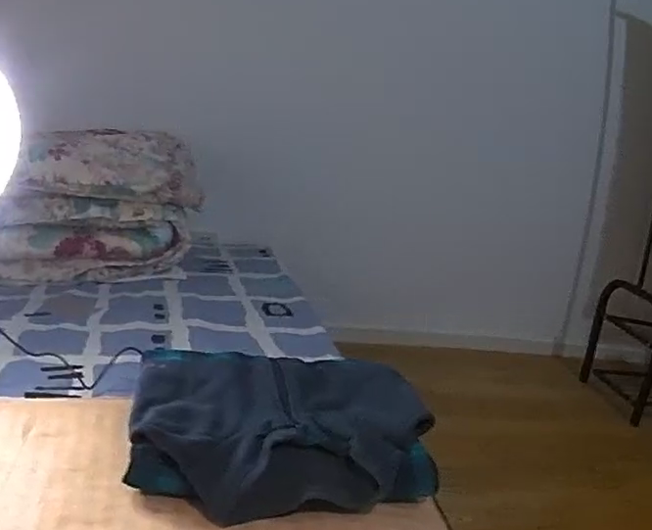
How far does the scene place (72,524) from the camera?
0.436 m

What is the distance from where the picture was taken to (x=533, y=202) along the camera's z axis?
84.01 inches

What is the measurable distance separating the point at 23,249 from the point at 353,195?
109.2cm

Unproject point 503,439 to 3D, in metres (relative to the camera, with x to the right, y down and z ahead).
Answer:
(0.441, 0.394, 1.383)

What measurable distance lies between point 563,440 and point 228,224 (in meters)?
1.127

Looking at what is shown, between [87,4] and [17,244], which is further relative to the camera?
[87,4]

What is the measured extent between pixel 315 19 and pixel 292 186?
1.764ft

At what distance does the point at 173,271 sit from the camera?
50.79 inches

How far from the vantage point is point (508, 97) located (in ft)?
6.618

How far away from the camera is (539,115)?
206.7 cm

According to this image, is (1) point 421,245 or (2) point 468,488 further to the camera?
(1) point 421,245

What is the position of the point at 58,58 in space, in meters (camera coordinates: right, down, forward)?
(-0.710, -0.628, 1.544)

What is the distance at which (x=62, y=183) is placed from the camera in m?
1.090

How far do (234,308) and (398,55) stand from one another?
3.818 ft

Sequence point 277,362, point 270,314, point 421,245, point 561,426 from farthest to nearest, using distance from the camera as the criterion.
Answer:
point 421,245 > point 561,426 > point 270,314 > point 277,362

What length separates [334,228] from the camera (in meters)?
1.941

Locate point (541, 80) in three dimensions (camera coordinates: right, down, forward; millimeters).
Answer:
(788, -693, 2036)

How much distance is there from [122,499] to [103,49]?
145.2 cm

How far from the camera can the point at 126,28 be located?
1591 millimetres

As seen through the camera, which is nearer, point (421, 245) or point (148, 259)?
point (148, 259)

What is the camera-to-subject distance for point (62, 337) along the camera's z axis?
0.868 metres

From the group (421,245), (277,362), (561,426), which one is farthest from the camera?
(421,245)

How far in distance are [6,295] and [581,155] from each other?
1.980 m
